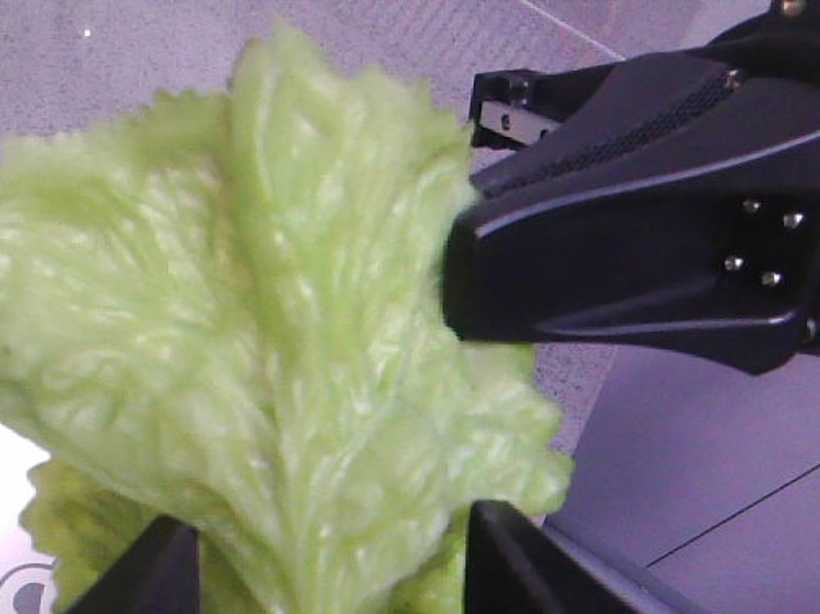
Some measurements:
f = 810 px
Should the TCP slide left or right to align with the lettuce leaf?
left
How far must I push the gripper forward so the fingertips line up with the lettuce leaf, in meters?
0.018
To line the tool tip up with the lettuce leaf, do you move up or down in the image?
up
